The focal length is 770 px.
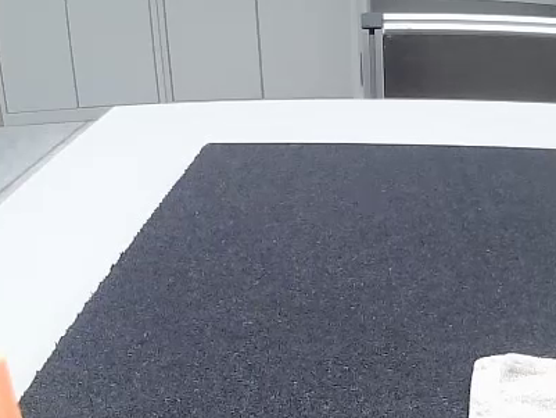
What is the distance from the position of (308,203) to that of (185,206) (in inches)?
4.70

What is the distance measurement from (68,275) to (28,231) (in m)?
0.122

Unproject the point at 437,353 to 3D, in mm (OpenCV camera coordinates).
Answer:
(104, 94, 484)

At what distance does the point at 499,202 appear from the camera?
0.702 metres

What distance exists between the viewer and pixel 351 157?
0.838 metres

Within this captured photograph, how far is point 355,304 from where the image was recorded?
54.8 cm

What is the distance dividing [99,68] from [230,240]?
10.591ft

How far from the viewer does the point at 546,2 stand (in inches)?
127.66

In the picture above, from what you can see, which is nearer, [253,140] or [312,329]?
[312,329]

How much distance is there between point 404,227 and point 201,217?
0.188 metres

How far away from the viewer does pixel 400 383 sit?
456mm

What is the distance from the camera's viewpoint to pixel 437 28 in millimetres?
1378

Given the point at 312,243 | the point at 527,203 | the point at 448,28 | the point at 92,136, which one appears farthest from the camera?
the point at 448,28

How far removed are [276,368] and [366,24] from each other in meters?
1.031

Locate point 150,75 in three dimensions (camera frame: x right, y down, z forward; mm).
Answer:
(-629, -657, 3664)

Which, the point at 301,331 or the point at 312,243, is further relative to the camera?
the point at 312,243

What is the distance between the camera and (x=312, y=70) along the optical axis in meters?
3.537

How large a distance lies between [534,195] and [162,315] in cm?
38.5

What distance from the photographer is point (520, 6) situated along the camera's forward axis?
3.296 m

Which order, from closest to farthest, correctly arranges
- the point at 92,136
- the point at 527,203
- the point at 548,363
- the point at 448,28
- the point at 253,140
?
the point at 548,363, the point at 527,203, the point at 253,140, the point at 92,136, the point at 448,28

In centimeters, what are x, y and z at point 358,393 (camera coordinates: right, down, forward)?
(4.8, 11.1, 45.1)

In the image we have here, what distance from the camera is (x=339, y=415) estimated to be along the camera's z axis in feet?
1.417

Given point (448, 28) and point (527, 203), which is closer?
point (527, 203)
